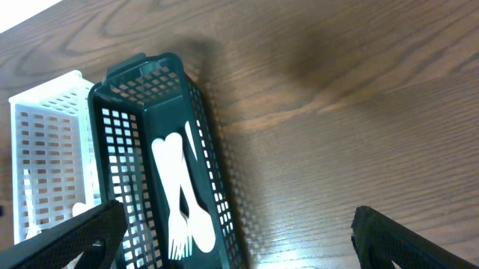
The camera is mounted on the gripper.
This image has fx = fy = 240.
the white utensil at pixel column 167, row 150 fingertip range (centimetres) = 24.9
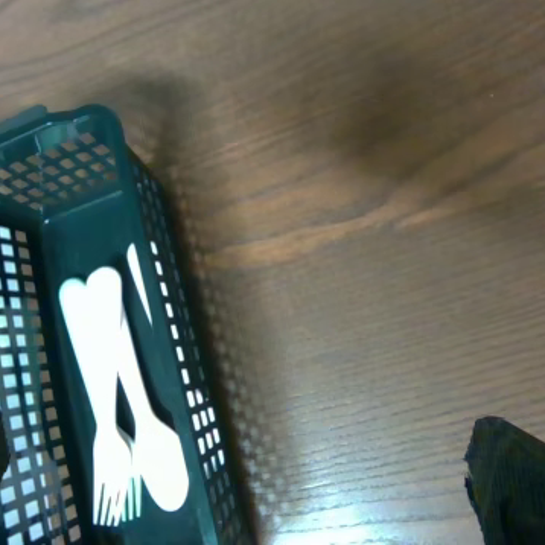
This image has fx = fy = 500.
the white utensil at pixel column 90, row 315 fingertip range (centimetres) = 24.8
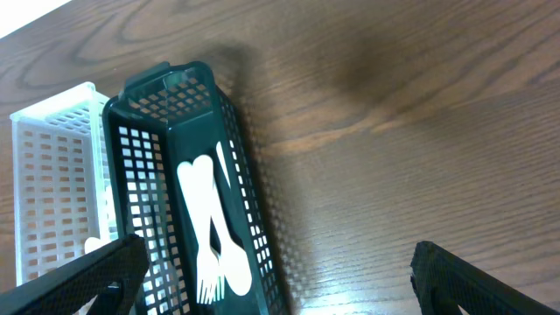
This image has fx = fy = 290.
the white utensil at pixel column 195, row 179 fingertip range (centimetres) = 24.8
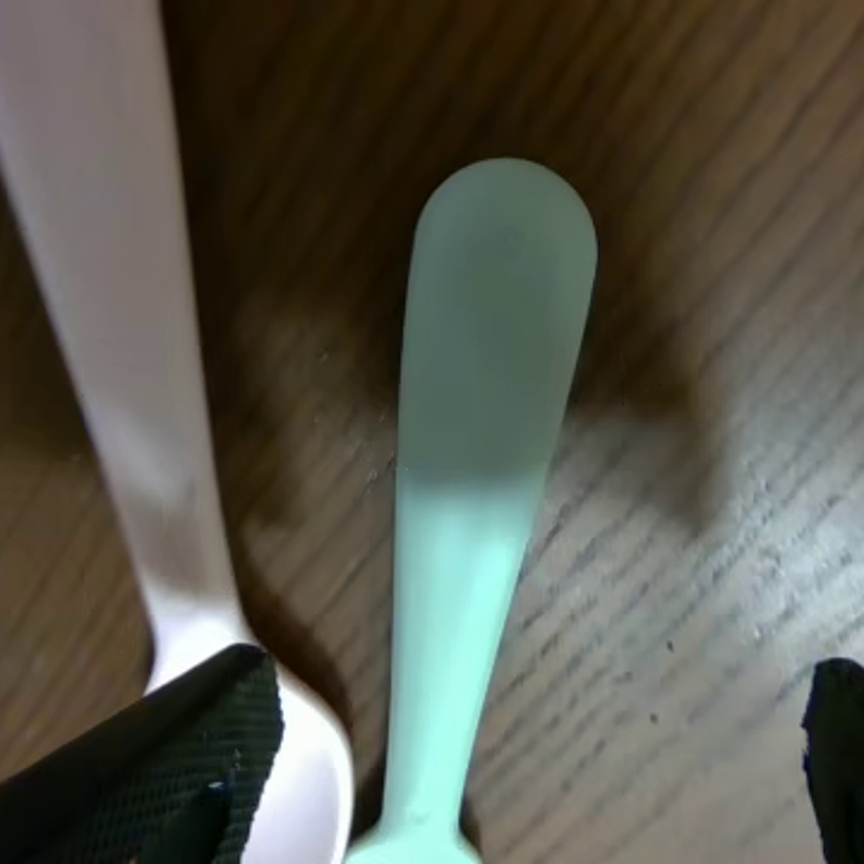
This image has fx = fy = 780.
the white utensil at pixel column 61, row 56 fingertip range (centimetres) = 9.5
